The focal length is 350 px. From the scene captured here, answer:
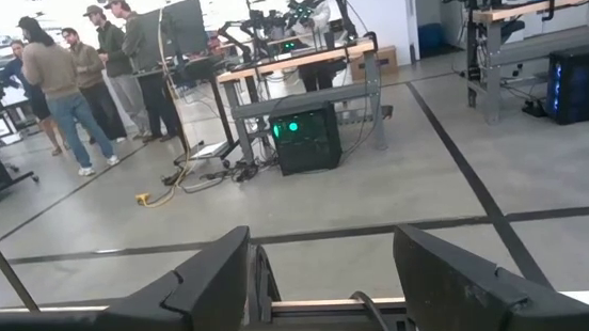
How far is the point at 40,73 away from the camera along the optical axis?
3.265m

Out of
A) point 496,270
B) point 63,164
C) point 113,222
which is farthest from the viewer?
point 63,164

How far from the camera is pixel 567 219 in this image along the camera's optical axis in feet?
5.136

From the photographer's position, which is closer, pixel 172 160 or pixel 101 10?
pixel 101 10

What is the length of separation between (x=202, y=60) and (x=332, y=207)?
5.452ft

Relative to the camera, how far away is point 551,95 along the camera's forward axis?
8.196 feet

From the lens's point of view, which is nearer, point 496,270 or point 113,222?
point 496,270

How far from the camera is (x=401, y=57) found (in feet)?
18.240

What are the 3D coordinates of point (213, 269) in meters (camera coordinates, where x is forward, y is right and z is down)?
(0.074, -0.017, 0.023)

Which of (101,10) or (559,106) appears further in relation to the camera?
(101,10)

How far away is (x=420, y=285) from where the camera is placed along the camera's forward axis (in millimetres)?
88

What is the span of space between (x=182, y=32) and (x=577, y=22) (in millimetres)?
2942

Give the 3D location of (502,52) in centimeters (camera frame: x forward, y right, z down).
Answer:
(256.3, 151.1, -81.8)

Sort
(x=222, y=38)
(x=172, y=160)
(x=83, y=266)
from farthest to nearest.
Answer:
(x=172, y=160) > (x=222, y=38) > (x=83, y=266)

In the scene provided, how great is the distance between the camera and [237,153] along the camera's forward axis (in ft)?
10.928

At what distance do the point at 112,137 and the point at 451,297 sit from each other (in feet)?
14.777

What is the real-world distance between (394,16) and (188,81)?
3.751 meters

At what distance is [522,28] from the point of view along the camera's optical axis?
2.571 metres

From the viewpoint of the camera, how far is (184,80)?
284.7 centimetres

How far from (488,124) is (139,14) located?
2957 mm

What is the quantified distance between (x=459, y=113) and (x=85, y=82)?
3.703 metres

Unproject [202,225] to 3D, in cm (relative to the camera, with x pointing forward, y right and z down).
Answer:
(226.2, -60.9, 39.8)

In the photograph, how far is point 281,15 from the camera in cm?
297.5
